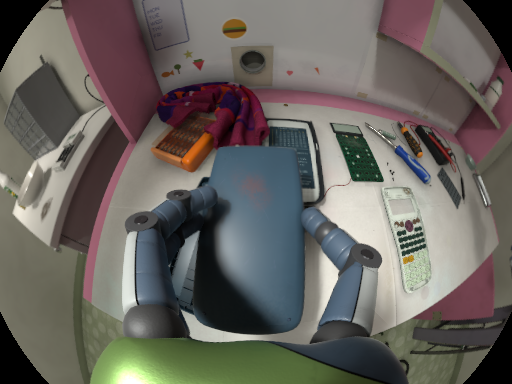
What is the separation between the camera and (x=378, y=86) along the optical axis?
0.28 meters

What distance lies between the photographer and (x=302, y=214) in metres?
0.12

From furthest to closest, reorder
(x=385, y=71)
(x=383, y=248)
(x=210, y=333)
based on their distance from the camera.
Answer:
(x=385, y=71) → (x=383, y=248) → (x=210, y=333)

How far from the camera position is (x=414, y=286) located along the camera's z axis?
0.13 meters

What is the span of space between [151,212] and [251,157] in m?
0.10

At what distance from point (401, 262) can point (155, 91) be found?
55.0cm

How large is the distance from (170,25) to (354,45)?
1.213 feet

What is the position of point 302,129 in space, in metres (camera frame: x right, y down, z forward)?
(0.077, -0.103, 0.262)

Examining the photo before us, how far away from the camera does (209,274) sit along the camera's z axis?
0.346ft

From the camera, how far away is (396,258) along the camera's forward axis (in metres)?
0.15

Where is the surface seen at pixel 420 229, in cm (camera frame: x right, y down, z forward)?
(24.6, 5.6, 16.5)

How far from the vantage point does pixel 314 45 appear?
235 mm

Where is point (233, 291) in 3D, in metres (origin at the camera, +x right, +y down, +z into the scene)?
(-0.015, 0.066, 0.100)

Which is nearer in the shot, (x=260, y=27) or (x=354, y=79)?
(x=260, y=27)

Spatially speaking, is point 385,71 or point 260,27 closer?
point 260,27

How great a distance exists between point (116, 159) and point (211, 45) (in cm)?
35.6

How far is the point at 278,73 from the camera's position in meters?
0.30

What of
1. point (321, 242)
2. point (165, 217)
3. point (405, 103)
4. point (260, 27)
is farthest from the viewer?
point (405, 103)

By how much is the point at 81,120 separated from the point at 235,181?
625mm

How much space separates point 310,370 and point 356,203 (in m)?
0.22

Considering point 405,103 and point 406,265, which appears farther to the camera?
point 405,103

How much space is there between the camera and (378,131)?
0.26 meters

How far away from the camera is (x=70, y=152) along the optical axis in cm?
21.2
